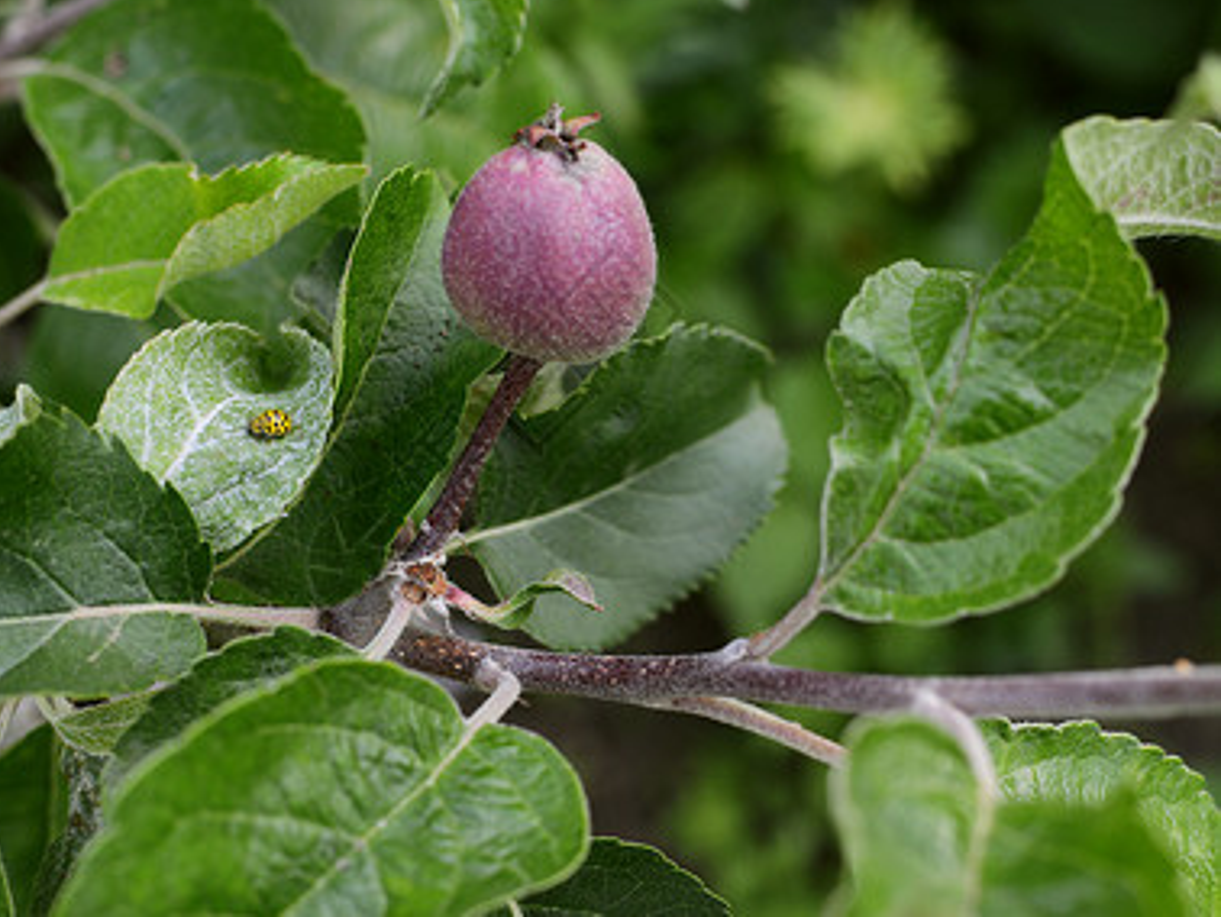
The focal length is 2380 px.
Between the apple stem near 473,460 and the unripe apple near 550,247, the distance is 2.9 centimetres.
The distance separating the green leaf underside near 986,418 and the thin twig near 757,724 is roughly 4.0 centimetres.
The depth of the unripe apple is 23.7 centimetres.
Judging by eye, the green leaf underside near 986,418 is 23.7 centimetres from the camera.
Along the camera's viewing axis, the apple stem is 25.5 centimetres out.
